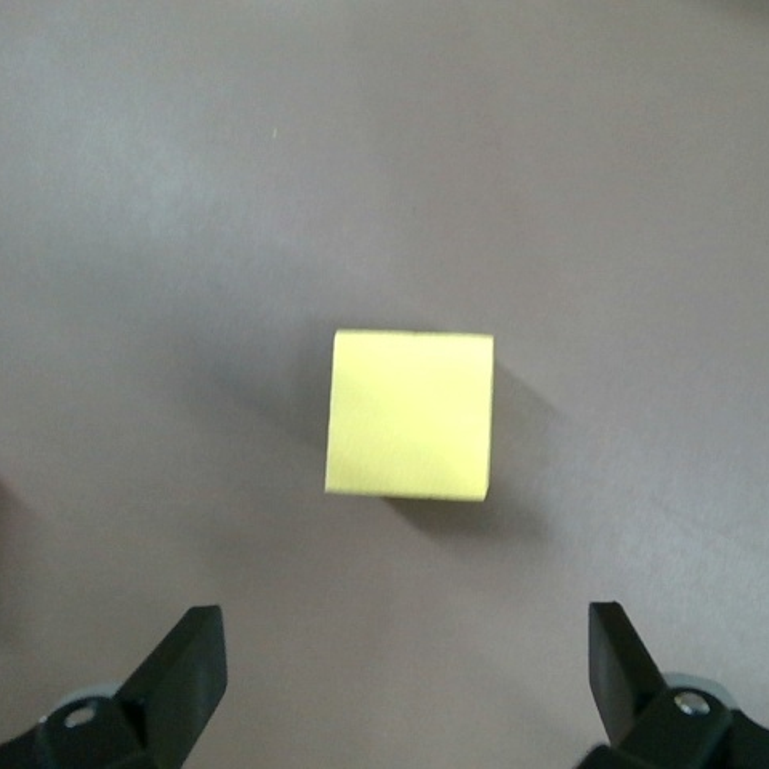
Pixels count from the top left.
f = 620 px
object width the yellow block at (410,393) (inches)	2.4
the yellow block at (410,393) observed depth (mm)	232
